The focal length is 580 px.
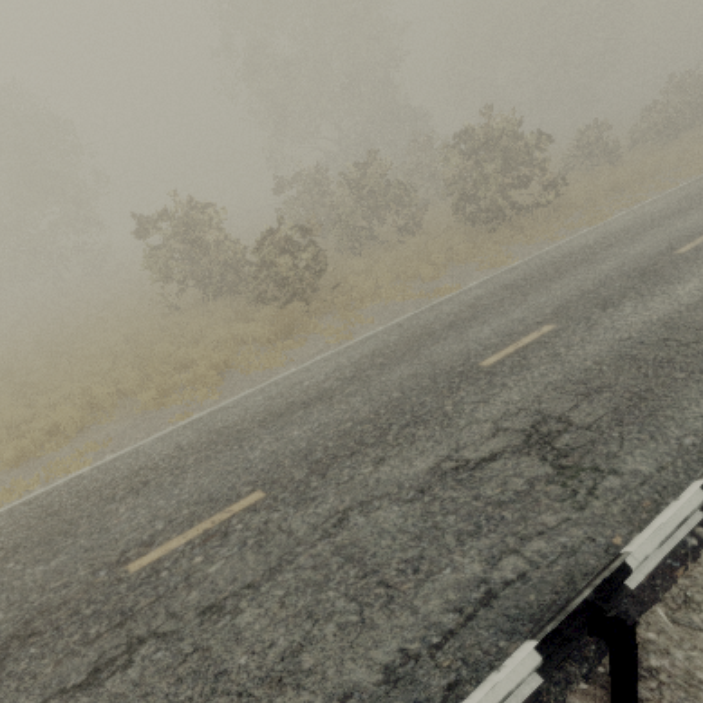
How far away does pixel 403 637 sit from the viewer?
4.32 metres

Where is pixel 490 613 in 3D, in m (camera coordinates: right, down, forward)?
(1.08, 2.07, 4.45)

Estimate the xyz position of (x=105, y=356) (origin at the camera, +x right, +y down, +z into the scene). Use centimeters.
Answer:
(-666, 19, 1505)

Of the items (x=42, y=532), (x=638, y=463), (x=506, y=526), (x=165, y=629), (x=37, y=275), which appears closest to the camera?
(x=165, y=629)

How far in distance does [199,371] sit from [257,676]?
333 inches

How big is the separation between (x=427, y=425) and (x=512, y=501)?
1.97 metres

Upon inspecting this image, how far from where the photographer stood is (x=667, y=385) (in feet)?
24.3

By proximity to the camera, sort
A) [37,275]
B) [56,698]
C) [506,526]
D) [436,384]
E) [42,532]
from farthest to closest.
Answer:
[37,275] > [436,384] > [42,532] > [506,526] > [56,698]

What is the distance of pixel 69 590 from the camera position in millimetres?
5526

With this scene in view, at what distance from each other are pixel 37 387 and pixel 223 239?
747 cm

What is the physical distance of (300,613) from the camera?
15.4 feet

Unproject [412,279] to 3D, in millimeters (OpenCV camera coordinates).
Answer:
(1606, -1871, 16804)

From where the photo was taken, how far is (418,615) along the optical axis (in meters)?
4.51

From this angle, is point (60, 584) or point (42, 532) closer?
point (60, 584)

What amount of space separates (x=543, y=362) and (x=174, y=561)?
19.1 feet

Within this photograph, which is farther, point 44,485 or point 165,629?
point 44,485

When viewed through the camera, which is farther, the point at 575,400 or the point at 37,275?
the point at 37,275

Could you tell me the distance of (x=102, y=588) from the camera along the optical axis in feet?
17.9

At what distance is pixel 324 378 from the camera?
33.4 ft

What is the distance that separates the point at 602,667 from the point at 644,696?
0.29 m

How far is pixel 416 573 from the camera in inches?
196
